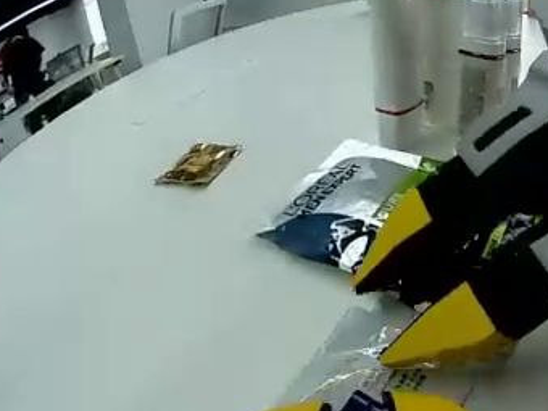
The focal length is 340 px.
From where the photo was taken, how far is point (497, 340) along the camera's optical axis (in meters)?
0.078

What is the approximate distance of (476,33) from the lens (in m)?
0.164

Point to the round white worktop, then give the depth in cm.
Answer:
(95, 305), 19.7 cm

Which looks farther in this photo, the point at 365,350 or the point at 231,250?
the point at 231,250

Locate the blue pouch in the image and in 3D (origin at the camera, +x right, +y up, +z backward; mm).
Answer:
(337,211), at (38, -4, -200)

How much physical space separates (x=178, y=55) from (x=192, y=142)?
732 mm

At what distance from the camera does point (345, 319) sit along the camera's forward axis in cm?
14.6

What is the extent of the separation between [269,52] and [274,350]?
2.038 feet

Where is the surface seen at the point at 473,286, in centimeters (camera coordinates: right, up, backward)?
(6.0, -2.4, -8.9)

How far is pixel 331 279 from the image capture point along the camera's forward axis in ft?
0.547

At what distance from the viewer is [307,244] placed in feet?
0.610

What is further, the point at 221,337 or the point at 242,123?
the point at 242,123

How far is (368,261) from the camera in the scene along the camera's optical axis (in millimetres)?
135

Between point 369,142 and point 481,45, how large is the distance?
12.2 cm

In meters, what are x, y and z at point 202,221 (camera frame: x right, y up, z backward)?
(-0.050, -0.010, -0.235)

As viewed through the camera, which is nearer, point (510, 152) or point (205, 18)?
point (510, 152)

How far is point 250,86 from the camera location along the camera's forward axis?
467 mm

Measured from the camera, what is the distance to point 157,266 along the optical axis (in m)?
0.210

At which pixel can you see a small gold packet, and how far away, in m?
[197,163], 0.305 m

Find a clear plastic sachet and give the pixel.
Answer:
[353, 386]

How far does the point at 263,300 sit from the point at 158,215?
0.424ft
